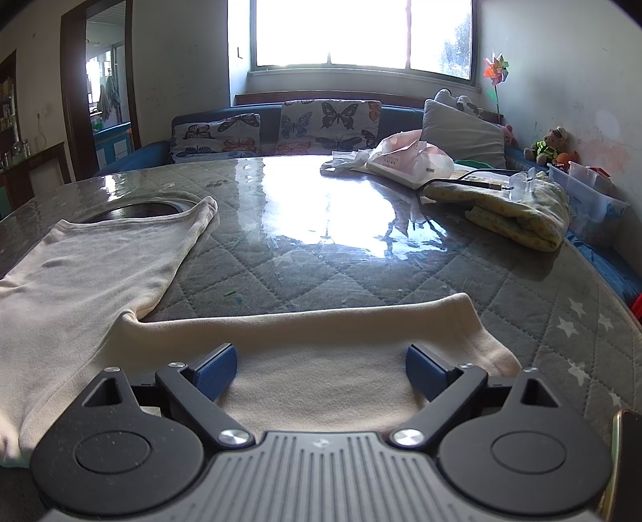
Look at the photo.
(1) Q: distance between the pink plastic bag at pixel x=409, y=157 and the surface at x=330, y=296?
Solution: Just about 11.1 inches.
